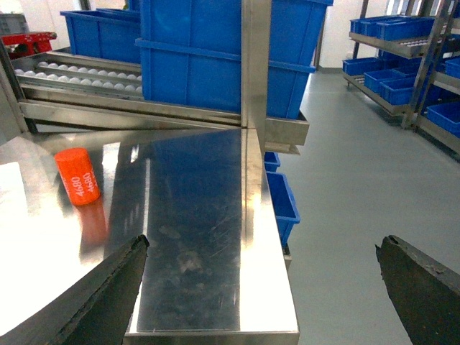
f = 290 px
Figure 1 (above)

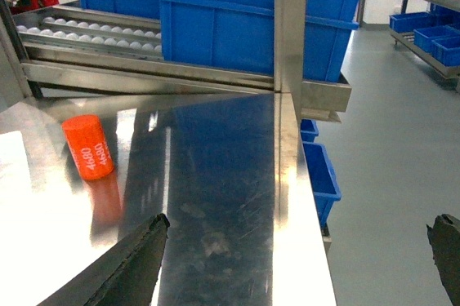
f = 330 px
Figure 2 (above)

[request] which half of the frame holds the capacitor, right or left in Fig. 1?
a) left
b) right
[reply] a)
